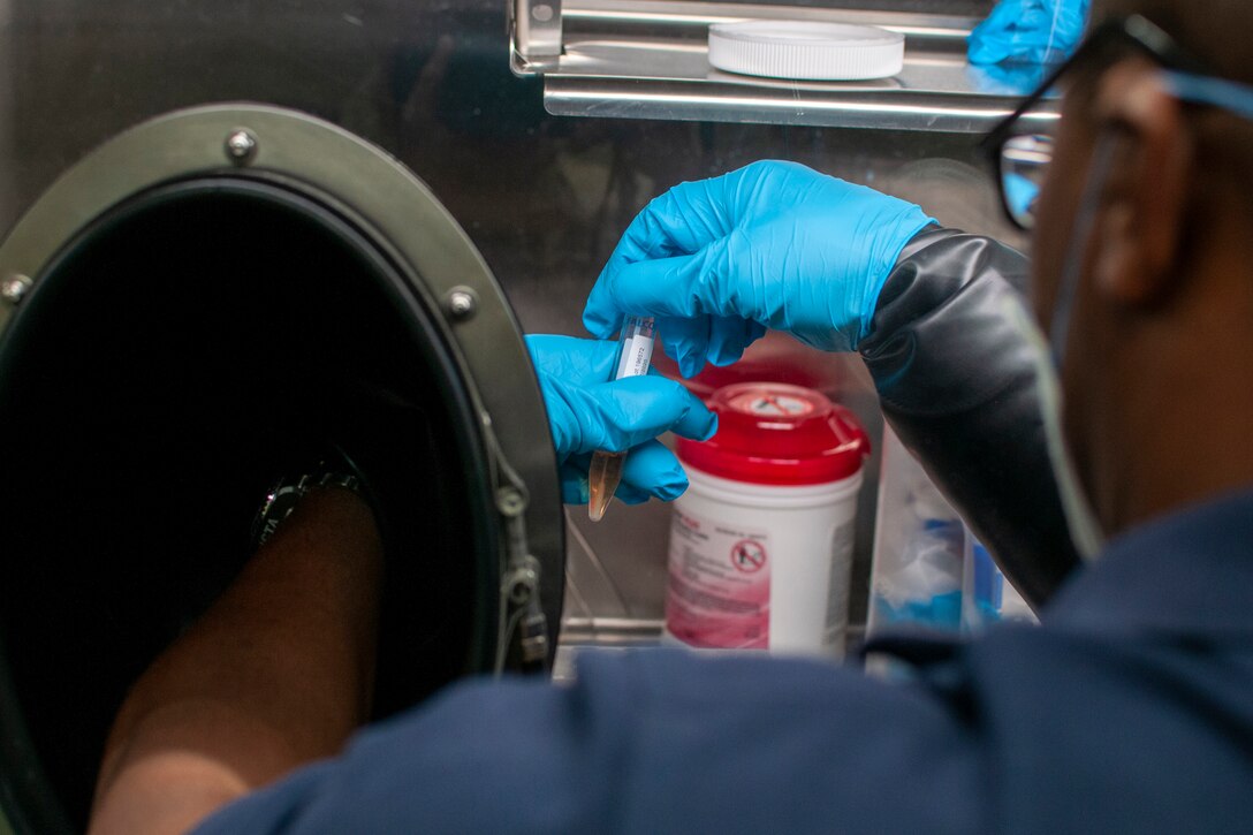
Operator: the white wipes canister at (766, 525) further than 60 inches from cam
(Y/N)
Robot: N
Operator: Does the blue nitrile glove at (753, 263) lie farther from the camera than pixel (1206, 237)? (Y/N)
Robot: Y
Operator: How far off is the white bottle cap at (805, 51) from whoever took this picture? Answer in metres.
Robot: 0.949 metres
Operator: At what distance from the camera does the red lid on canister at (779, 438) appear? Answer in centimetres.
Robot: 106.7 centimetres
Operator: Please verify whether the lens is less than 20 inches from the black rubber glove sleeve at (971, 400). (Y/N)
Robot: N
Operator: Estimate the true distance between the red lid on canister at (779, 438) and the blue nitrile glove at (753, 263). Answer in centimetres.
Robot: 16.3 centimetres
